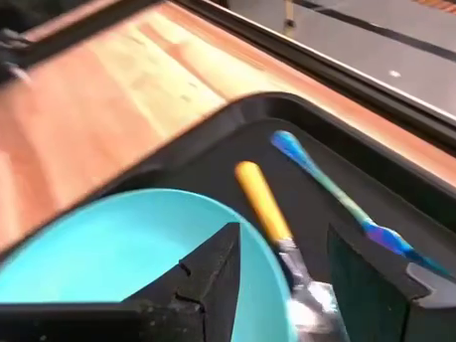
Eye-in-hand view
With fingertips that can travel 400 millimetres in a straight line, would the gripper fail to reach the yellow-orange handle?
No.

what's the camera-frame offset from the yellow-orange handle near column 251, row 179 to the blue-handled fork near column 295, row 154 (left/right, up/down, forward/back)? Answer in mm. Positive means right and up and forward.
[42, 24, 14]

